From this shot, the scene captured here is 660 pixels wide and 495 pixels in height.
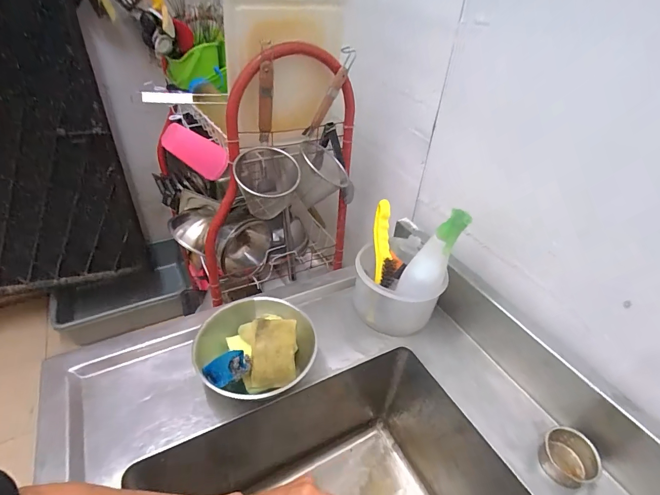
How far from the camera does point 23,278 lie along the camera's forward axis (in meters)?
1.588

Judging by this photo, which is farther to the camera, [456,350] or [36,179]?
[36,179]

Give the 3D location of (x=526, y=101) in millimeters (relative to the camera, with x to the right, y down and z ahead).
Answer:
(393, -292, 740)

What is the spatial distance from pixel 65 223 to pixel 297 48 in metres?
1.311

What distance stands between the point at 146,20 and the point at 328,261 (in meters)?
0.953

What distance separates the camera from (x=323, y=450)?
874 millimetres

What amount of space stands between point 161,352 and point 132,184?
0.972 m

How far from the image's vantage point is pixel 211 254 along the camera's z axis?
972 mm

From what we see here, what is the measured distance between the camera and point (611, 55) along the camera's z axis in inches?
26.63

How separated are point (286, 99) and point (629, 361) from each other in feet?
2.520

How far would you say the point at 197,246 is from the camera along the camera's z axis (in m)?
1.078

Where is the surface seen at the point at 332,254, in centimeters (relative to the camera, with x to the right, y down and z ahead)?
(0.7, 2.1, 114.7)

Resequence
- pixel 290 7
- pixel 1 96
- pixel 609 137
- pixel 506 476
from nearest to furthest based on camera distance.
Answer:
pixel 506 476, pixel 290 7, pixel 609 137, pixel 1 96

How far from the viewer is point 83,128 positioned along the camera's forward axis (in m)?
1.333

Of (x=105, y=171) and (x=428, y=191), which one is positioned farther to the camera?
(x=105, y=171)

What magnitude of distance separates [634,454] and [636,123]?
0.605 meters

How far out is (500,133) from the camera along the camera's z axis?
79.6 centimetres

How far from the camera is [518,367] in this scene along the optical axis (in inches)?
27.77

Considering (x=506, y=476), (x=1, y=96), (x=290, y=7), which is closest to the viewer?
(x=506, y=476)

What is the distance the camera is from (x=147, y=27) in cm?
119.8

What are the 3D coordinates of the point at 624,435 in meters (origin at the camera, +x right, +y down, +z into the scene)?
(0.464, 0.296, 0.583)

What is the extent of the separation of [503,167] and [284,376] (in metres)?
0.674

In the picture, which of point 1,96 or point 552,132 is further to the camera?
point 1,96
